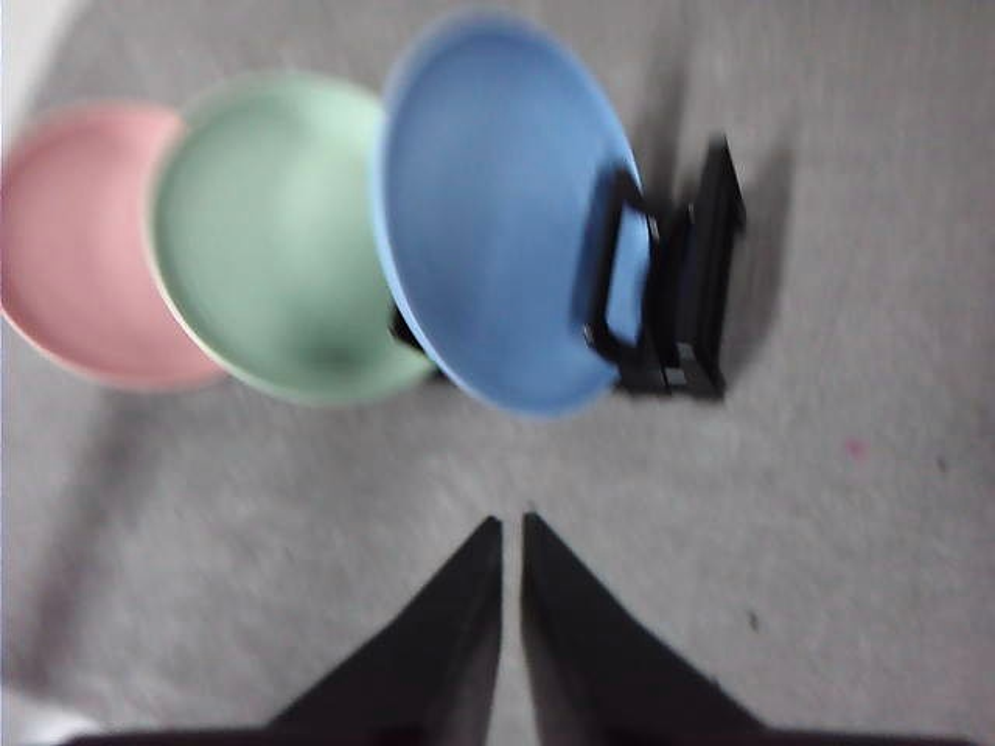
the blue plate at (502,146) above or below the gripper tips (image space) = Above.
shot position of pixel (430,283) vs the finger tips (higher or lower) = Higher.
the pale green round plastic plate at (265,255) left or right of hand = Left.
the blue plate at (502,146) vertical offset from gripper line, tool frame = 0.050 m up.
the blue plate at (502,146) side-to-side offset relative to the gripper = 0.004 m to the left.
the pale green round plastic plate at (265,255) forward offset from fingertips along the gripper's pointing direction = 0.308 m.
